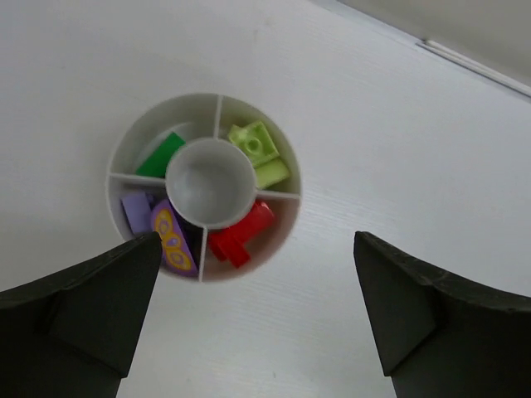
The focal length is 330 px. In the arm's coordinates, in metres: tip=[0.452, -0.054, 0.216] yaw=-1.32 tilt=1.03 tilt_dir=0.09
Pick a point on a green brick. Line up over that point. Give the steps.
Green brick: pixel (153, 167)
Spot straight below the gripper: (223, 240)
Offset right in the image ~ -0.056 m
Offset up in the image ~ 0.058 m
Image right, in the arm's axes = (cos(yaw), sin(yaw)) = (cos(-1.32), sin(-1.32)) = (0.248, -0.969)
Image up, in the arm's axes = (-sin(yaw), cos(yaw)) = (0.969, 0.248)
Move = offset right * image right + offset up * image up = -0.056 * (0.248, -0.969) + 0.058 * (0.969, 0.248) = (0.042, 0.069) m
New position = tip + move = (0.452, -0.054) + (0.042, 0.069) = (0.494, 0.015) m
Distance to move = sqrt(0.042**2 + 0.069**2) = 0.081 m
Lined up before moving (within 0.02 m)? 0.081 >= 0.02, so no
